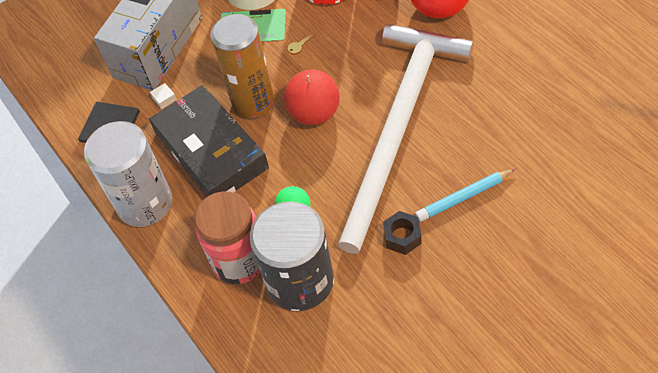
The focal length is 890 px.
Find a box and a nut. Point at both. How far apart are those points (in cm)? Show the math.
Box: at (209, 143), depth ~ 102.9 cm
Nut: at (402, 222), depth ~ 97.4 cm
Offset in the image plane ~ 23.7 cm
Depth offset = 102.9 - 97.4 = 5.5 cm
Distance = sqrt(offset in the image plane**2 + depth offset**2) = sqrt(23.7**2 + 5.5**2) = 24.3 cm
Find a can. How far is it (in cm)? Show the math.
Pixel: (243, 65)
Edge pixels: (222, 73), (264, 59)
Span in the image = sqrt((264 - 222)**2 + (73 - 59)**2) = 44 px
Physical span ~ 5.0 cm
Distance = focal length * physical span / span in the image = 890 * 5.0 / 44 = 101.1 cm
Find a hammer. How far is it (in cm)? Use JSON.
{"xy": [397, 120], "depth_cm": 102.9}
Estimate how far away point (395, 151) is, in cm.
101.6
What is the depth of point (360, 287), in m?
0.95
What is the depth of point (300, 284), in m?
0.89
